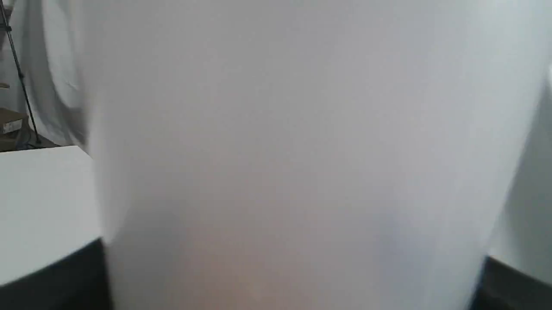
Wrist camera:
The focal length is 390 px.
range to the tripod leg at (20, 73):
2.6 m
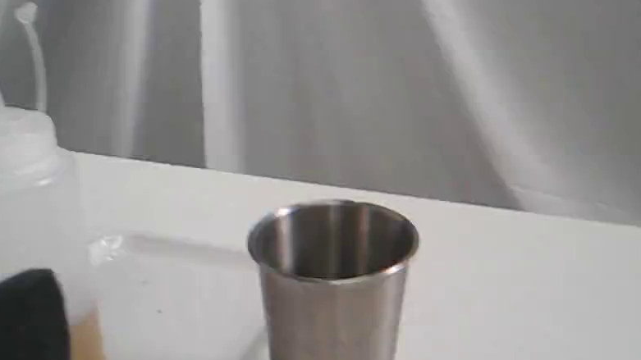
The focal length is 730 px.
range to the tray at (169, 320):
0.5 m
